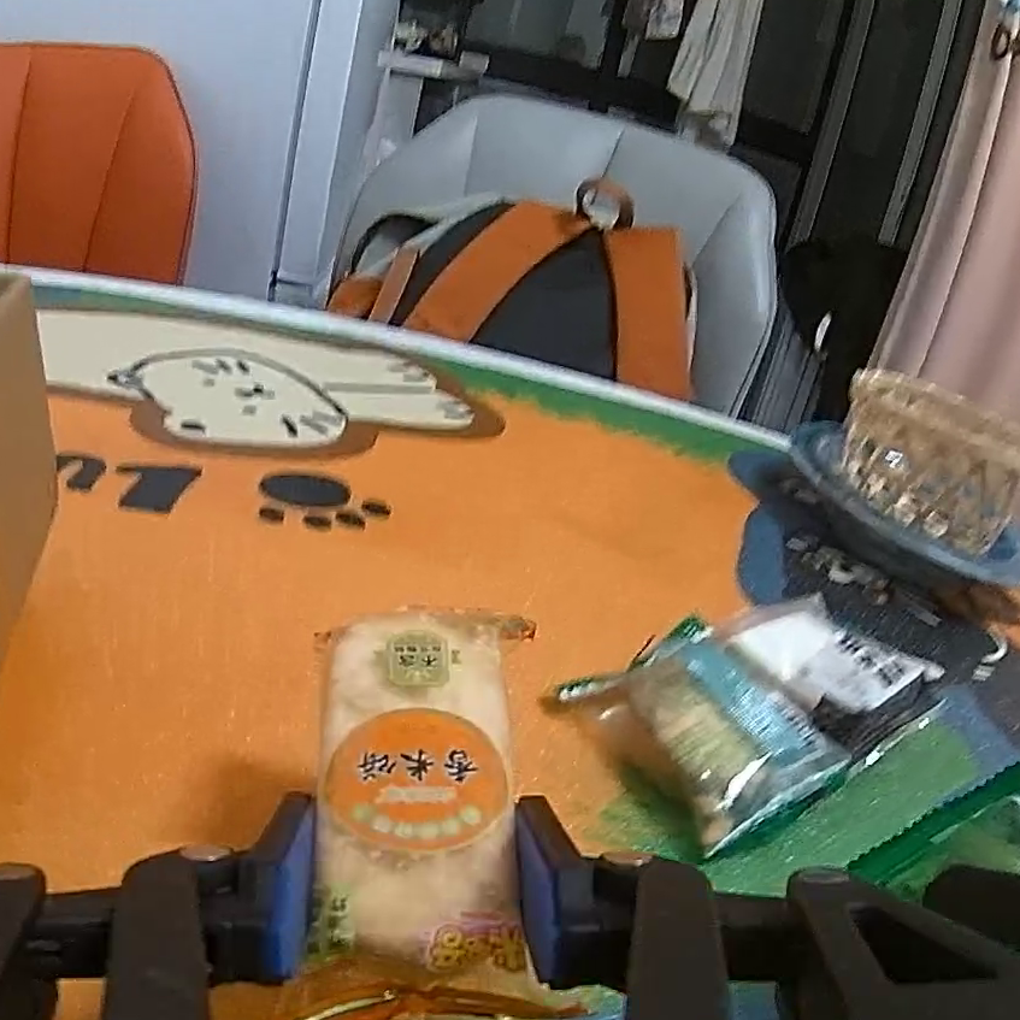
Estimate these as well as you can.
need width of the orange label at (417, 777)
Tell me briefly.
The orange label at (417, 777) has a width of 3 centimeters.
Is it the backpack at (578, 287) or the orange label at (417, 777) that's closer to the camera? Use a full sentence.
For the backpack at (578, 287) versus the orange label at (417, 777), closer to the camera is the orange label.
